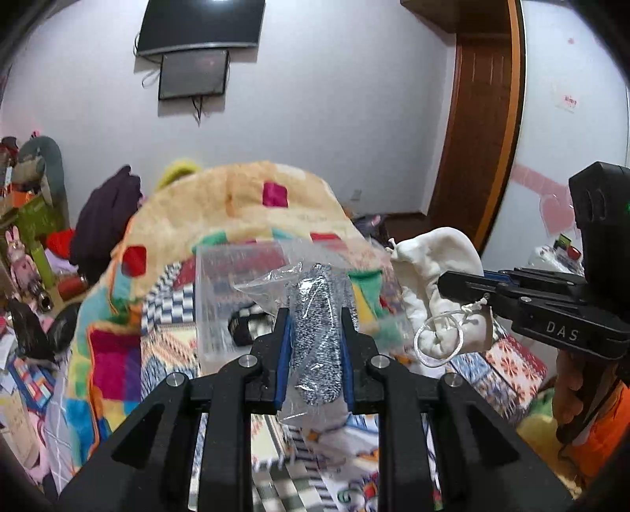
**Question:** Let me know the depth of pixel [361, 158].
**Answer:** 175cm

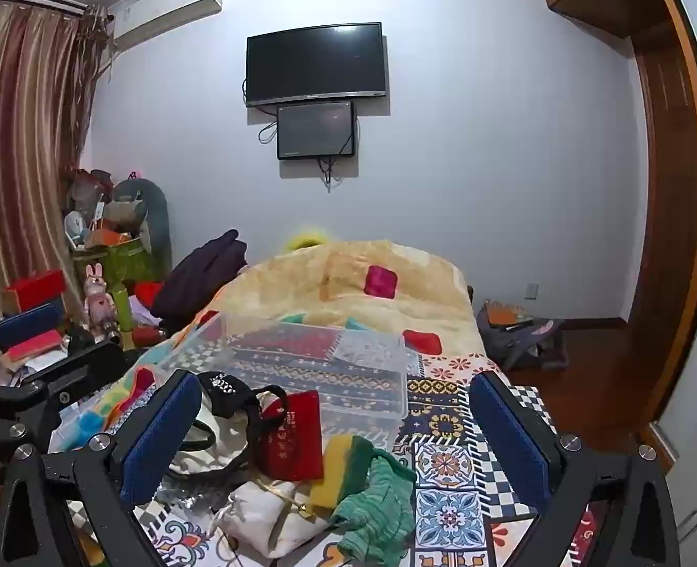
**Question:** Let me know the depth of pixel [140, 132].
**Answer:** 157cm

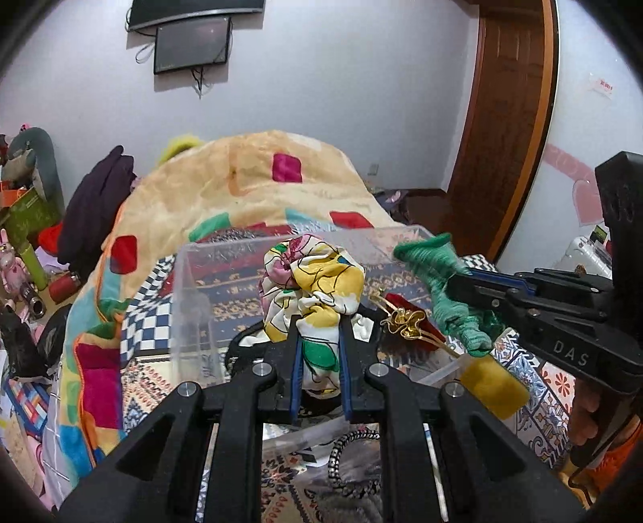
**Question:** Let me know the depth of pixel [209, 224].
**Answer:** 46cm

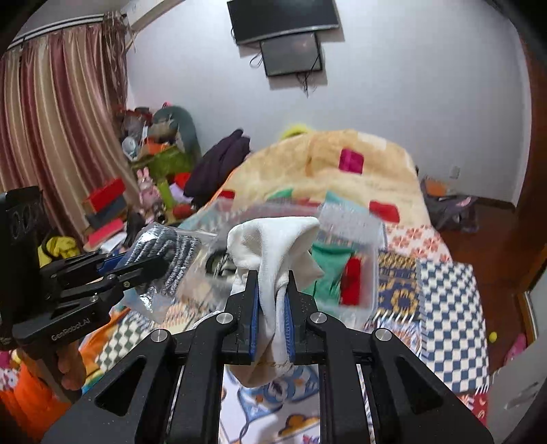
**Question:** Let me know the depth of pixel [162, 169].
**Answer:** 149cm

